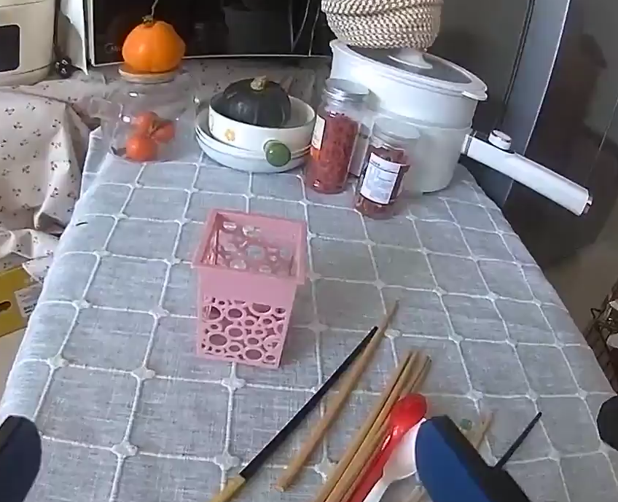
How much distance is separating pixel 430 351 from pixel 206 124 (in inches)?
16.65

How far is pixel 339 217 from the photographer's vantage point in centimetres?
55.8

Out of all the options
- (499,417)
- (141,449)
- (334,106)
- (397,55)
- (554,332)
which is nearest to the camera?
(141,449)

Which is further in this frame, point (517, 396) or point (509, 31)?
point (509, 31)

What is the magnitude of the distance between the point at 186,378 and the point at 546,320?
0.411 metres

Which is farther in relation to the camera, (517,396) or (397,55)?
(397,55)

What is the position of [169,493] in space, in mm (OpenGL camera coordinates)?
(-86, -157, -249)

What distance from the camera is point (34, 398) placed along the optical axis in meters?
0.275

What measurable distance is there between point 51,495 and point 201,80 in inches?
25.67

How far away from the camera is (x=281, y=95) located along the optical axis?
0.600m

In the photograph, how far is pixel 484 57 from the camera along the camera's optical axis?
0.715m

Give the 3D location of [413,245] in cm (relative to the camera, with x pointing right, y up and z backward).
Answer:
(12.9, 0.8, -54.3)

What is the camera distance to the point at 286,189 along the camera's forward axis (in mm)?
587

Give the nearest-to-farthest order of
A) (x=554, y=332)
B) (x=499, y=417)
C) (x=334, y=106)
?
1. (x=499, y=417)
2. (x=554, y=332)
3. (x=334, y=106)

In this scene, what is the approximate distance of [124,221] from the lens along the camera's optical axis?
0.467 meters

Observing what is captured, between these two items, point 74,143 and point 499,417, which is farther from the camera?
point 74,143

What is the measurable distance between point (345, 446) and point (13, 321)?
2.106ft

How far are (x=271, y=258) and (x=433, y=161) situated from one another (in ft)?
1.144

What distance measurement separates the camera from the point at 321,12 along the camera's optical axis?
69.6cm

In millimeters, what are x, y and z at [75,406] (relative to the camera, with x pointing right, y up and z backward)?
(-169, -114, -282)

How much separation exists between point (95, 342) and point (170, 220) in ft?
0.612

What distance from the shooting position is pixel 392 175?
1.757ft

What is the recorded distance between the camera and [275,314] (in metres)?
0.319
